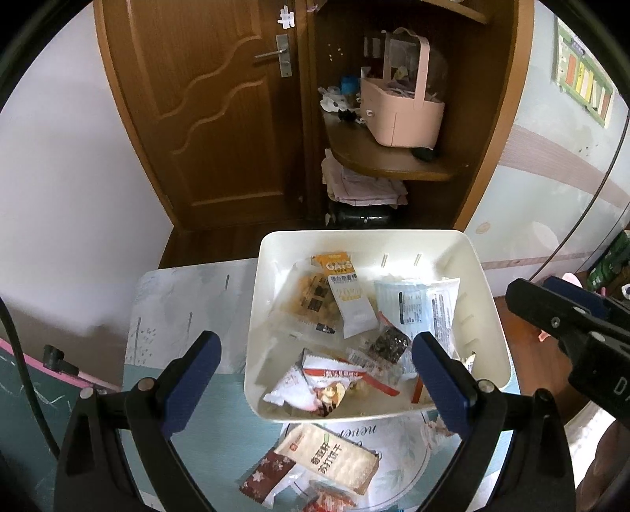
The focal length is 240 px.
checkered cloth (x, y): not in this picture
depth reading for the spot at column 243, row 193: 121.6cm
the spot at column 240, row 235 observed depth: 135.4cm
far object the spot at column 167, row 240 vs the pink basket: the spot at column 167, row 240
